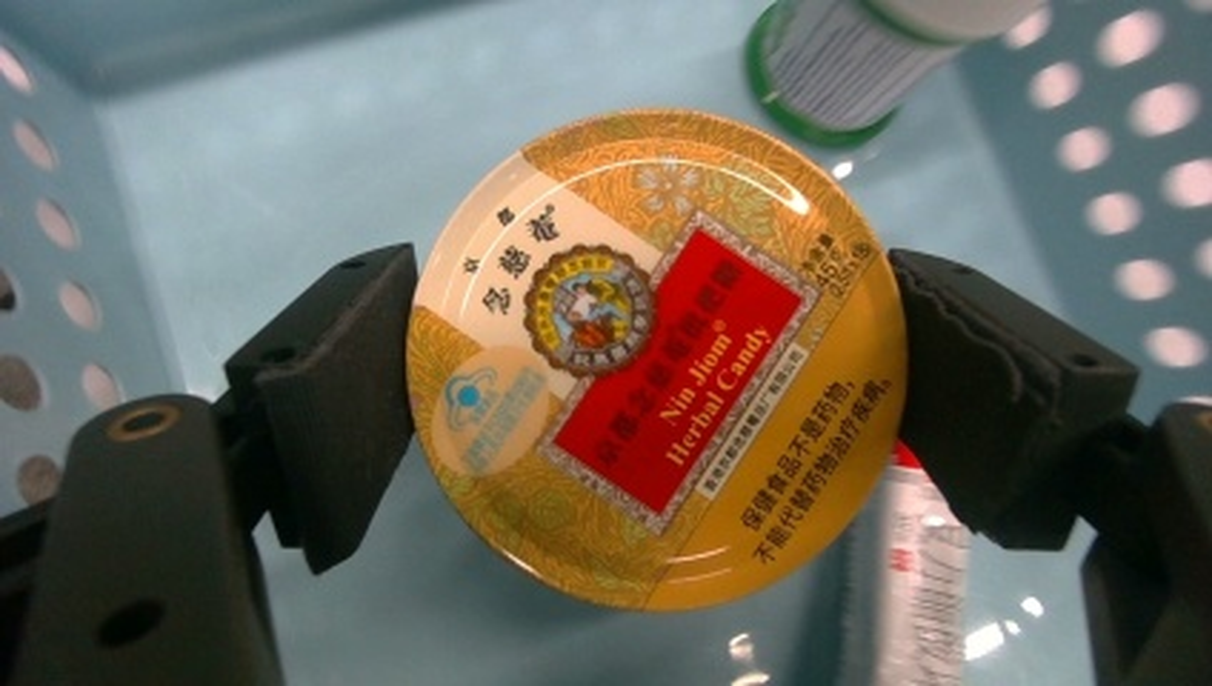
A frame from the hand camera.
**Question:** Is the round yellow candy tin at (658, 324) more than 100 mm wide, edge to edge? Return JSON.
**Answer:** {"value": false}

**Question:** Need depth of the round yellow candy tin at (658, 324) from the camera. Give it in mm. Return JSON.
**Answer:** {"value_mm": 79}

